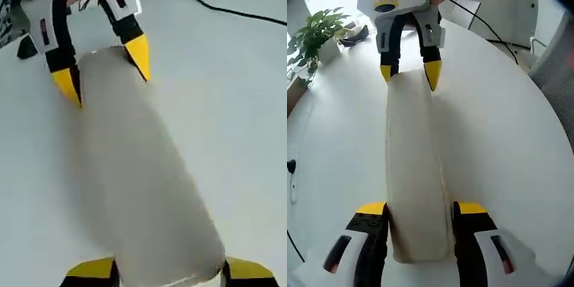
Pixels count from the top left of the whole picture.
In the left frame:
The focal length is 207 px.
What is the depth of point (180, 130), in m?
0.180
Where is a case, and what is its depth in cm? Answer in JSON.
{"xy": [140, 183], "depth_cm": 11.6}
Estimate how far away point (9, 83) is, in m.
0.249
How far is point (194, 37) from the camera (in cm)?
27.6
